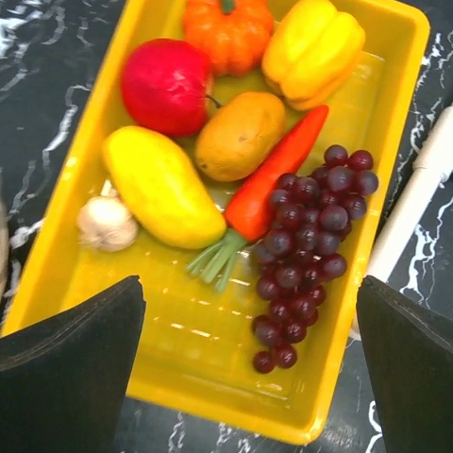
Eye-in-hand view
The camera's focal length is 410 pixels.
The red fruit at (166, 77) is located 22.1 centimeters from the end effector's fingertips.
Of the big yellow fruit at (155, 176) and the yellow tray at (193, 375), the one closer to the gripper's fingertips is the big yellow fruit.
The camera is separated from the garlic bulb at (108, 226) by 32.5 centimeters.
